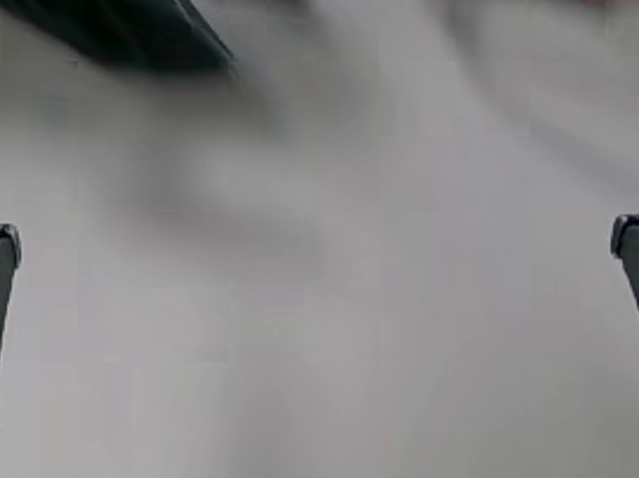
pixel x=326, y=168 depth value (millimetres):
277
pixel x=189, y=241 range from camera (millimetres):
252
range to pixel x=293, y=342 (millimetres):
234
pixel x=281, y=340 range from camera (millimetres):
235
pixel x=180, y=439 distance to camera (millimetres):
212
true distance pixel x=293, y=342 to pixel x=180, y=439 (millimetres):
39
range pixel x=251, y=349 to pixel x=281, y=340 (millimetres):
8
